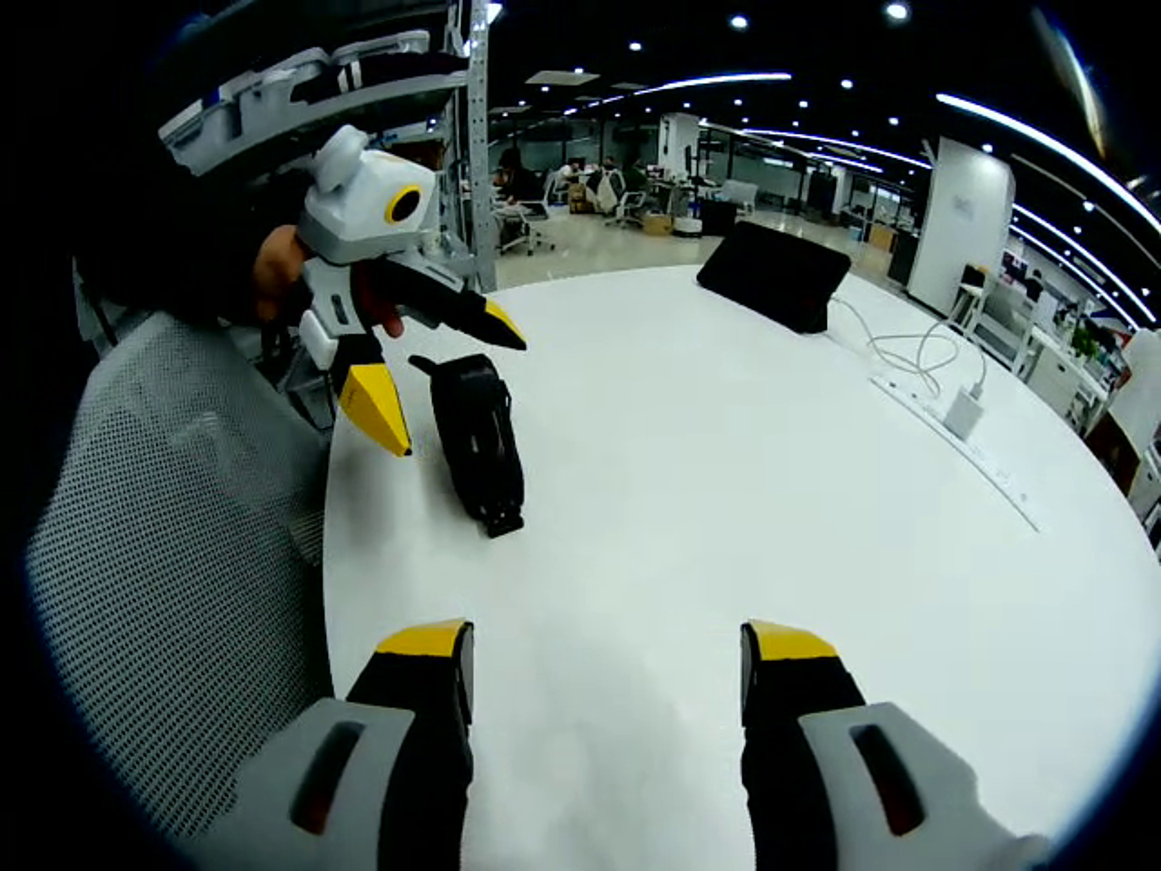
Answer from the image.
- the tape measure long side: 11.3 centimetres
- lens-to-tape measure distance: 22.1 centimetres
